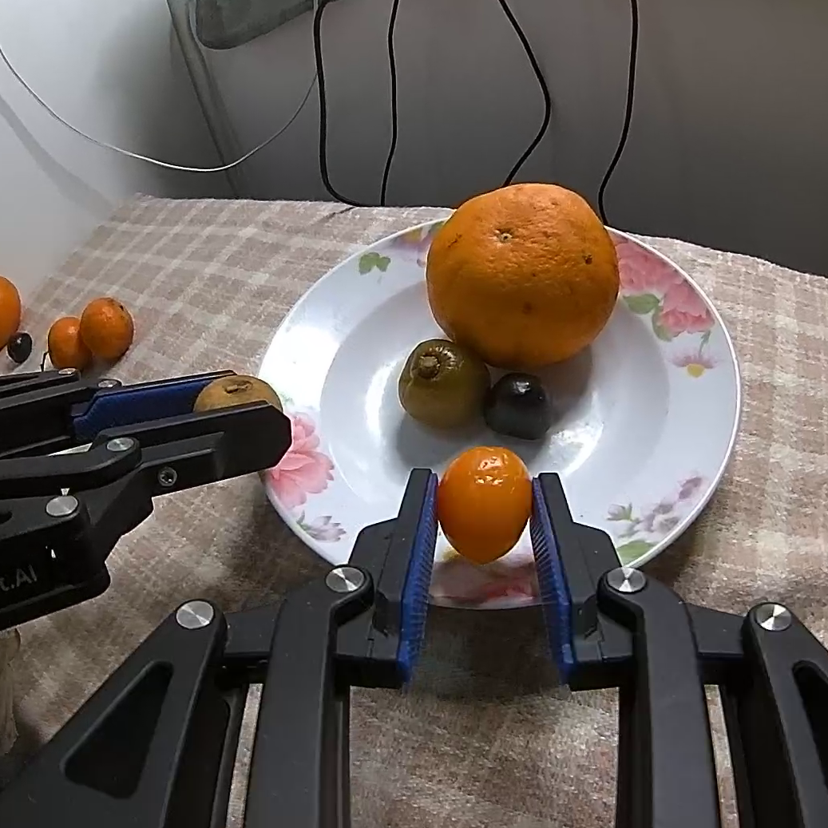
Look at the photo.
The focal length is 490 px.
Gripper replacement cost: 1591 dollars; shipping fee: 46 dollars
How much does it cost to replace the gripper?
1591 dollars
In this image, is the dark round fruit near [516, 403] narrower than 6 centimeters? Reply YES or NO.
YES.
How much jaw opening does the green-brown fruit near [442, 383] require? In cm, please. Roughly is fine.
About 3 centimeters.
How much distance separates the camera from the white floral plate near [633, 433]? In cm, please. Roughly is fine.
17 centimeters from the camera.
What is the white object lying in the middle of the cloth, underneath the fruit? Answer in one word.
Plate
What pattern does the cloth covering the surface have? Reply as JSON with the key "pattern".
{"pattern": "plaid"}
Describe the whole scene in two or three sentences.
A black gripper with blue pads holds a small orange fruit over a white plate decorated with flowers, which already has a large orange fruit, a greenish-brown fruit and a dark one on it. A second gripper reaches in from the left holding a brownish round item, and a few more small fruits lie on the cloth beyond it. Thin cables run down the wall at the back.
